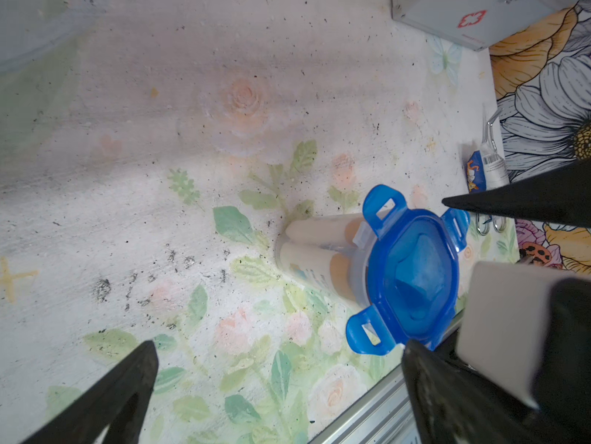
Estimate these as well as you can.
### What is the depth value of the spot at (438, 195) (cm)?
43.7cm.

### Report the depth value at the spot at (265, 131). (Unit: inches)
10.8in.

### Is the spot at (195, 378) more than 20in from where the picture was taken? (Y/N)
N.

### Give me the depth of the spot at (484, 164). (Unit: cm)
45.0cm.

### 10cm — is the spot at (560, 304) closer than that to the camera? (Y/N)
Y.

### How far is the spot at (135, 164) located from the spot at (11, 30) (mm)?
119mm.

